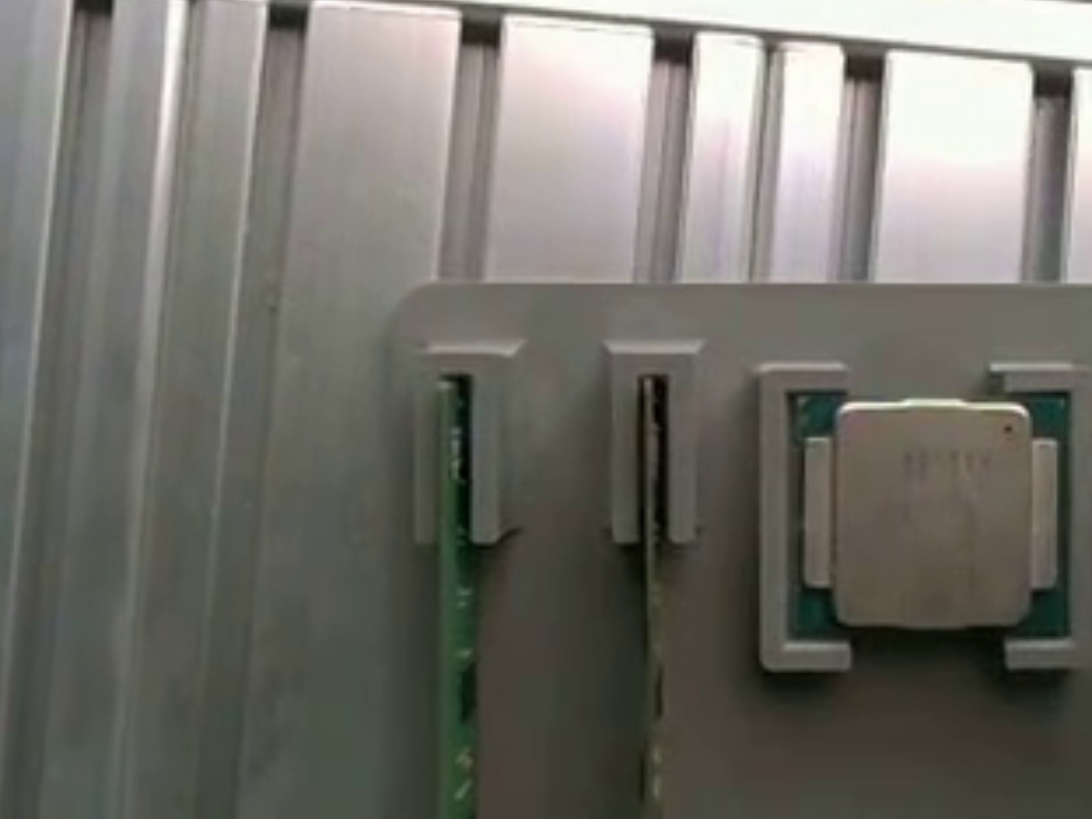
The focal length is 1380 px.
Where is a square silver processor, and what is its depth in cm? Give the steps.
Position in the image: (932, 477)
Opposite edges: (934, 404), (934, 628)
Span in pixels = 628 - 404 = 224 px
Physical span ~ 4.3 cm
Depth = focal length * physical span / span in pixels = 1380 * 4.3 / 224 = 26.5 cm
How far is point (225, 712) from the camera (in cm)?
27.7
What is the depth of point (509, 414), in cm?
27.1
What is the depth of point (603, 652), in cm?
27.3
